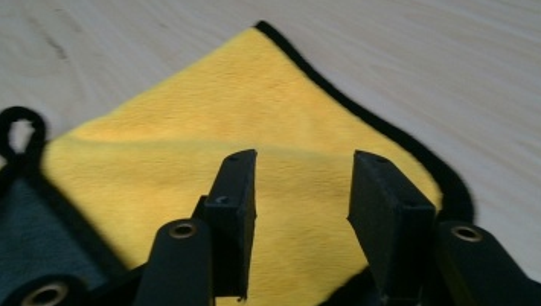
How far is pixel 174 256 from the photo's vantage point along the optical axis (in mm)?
62

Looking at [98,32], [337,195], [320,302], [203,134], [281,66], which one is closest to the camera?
[320,302]

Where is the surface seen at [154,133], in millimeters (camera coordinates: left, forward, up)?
(71, 203, 12)

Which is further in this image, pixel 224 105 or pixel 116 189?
pixel 224 105

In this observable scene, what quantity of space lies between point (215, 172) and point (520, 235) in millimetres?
153

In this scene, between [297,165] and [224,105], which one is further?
[224,105]

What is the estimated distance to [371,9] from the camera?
0.908ft

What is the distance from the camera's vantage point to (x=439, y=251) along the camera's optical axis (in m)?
0.07

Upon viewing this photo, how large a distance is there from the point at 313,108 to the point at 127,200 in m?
0.12

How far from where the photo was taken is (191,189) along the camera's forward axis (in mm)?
179

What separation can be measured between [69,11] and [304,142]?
0.28m

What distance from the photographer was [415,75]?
0.23 m

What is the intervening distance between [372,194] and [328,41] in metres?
0.20

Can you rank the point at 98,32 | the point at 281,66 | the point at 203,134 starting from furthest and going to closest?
the point at 98,32 > the point at 281,66 > the point at 203,134

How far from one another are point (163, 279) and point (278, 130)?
14.9 cm

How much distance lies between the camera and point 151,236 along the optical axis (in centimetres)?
16.5

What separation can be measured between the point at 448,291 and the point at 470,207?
0.405 ft

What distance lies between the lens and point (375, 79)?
0.742 ft

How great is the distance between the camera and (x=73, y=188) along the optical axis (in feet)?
0.60

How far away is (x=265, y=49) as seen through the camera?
222 mm

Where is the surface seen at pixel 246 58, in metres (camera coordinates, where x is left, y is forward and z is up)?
(0.016, 0.221, 0.063)

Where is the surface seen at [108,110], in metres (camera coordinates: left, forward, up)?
(0.114, 0.232, 0.030)

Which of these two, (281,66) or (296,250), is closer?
(296,250)
